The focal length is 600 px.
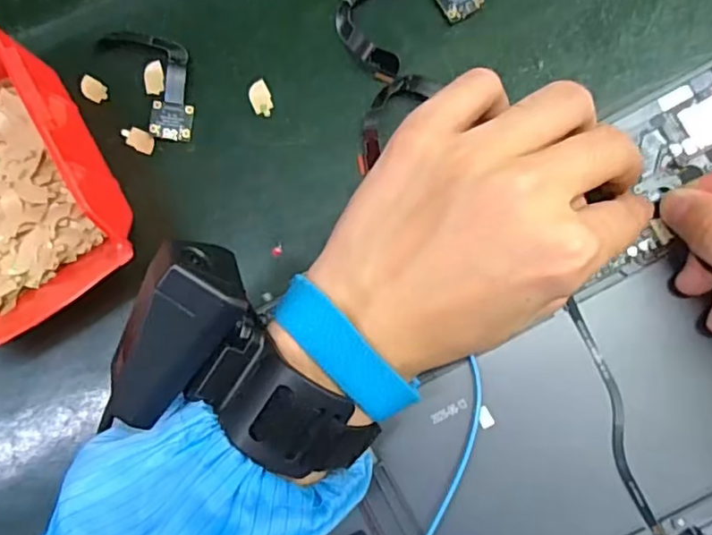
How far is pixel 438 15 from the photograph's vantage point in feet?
0.996

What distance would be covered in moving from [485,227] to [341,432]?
8.9 centimetres

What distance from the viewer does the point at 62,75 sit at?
12.14 inches

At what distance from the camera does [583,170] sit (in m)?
0.203

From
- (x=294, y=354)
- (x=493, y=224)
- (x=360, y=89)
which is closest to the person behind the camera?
(x=493, y=224)

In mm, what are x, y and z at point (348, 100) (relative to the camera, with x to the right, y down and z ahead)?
(-5, -84, 305)

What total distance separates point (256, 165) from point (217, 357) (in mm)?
123

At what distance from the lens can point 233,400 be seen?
220 millimetres

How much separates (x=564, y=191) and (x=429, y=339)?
66 millimetres

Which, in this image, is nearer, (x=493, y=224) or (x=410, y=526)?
(x=493, y=224)

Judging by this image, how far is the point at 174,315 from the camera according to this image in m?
0.202

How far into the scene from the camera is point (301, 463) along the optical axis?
0.705ft

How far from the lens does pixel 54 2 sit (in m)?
0.312

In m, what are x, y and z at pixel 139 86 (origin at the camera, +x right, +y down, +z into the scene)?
(-0.113, -0.095, 0.310)

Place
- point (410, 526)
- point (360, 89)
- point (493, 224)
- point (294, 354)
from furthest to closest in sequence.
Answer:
1. point (360, 89)
2. point (410, 526)
3. point (294, 354)
4. point (493, 224)

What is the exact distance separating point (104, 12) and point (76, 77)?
37mm

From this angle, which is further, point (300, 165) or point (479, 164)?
point (300, 165)

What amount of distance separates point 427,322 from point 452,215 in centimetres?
3.8

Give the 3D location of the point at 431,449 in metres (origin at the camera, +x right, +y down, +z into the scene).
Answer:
(0.032, 0.079, 0.265)

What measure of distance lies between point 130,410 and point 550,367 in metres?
0.175

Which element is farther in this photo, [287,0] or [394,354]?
[287,0]

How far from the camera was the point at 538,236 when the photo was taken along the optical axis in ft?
0.618

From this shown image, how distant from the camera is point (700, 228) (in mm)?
238
